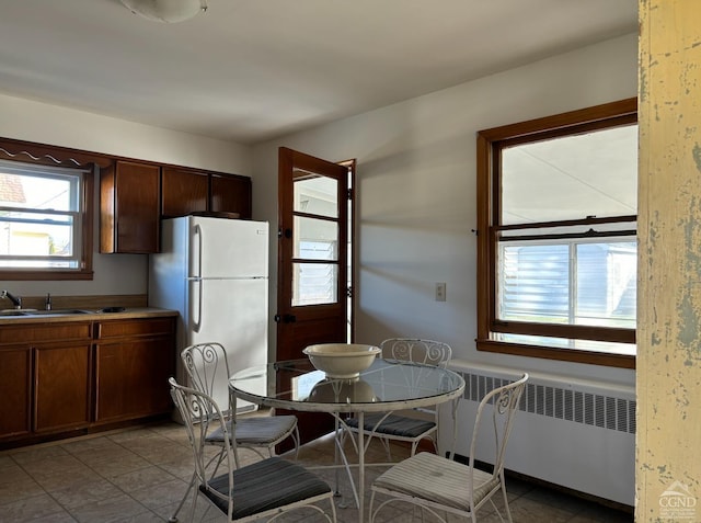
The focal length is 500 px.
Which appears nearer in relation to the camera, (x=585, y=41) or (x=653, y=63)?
(x=653, y=63)

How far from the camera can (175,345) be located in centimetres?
411

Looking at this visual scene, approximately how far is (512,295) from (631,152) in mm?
1048

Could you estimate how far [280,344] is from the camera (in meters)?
3.28

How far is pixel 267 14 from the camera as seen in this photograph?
2469 millimetres

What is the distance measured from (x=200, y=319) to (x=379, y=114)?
213cm

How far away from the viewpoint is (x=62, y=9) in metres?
2.41

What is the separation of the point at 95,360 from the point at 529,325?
3.05 meters

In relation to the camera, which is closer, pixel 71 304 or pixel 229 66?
pixel 229 66

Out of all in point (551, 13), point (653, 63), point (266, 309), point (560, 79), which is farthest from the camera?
point (266, 309)

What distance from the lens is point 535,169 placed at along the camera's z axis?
310 centimetres

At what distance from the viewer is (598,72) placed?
2.74 metres

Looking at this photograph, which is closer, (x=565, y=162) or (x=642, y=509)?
(x=642, y=509)

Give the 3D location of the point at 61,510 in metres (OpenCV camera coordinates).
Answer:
(-1.45, 1.25, 2.52)

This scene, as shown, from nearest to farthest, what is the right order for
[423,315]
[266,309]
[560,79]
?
[560,79], [423,315], [266,309]

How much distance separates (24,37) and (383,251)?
2.56m

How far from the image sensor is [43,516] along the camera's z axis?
8.02 ft

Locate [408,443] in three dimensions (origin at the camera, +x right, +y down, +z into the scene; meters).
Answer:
(0.41, 1.29, 3.54)

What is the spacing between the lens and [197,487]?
1846mm

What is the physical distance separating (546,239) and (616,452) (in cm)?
121

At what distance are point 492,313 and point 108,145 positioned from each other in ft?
10.8

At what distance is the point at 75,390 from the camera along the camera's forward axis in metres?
3.59

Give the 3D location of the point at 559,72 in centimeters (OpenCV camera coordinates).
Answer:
(121, -109, 290)
